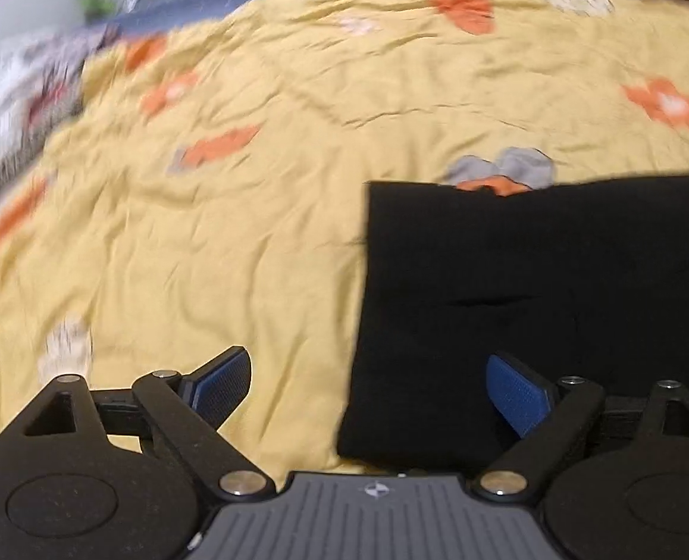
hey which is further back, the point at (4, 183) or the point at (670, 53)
the point at (4, 183)

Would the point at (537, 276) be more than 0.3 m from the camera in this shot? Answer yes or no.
no

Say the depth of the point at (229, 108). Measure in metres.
0.445 m

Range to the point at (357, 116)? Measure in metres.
0.379 m

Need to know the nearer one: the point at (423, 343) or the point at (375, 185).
the point at (423, 343)

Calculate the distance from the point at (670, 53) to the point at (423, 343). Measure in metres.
0.502 m

